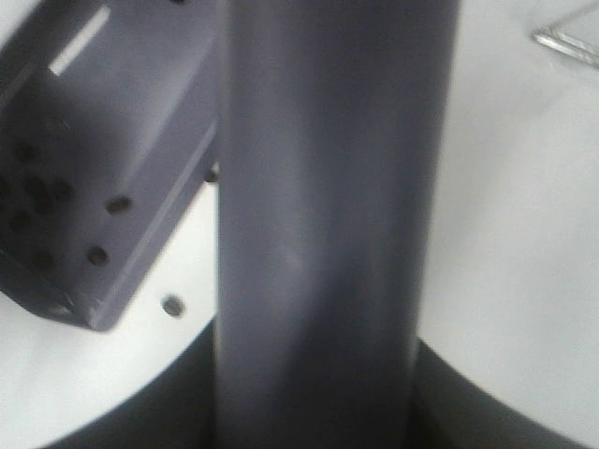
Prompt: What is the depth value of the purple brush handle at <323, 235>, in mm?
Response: around 62 mm

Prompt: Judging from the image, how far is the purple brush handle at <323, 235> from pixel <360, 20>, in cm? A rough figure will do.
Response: around 3 cm

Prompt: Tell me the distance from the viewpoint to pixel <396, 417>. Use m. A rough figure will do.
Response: around 0.07 m

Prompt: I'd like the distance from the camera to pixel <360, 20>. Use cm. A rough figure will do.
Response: around 6 cm

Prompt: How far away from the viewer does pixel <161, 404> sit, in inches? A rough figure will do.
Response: around 3 in

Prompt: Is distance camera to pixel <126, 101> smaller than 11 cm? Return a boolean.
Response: false

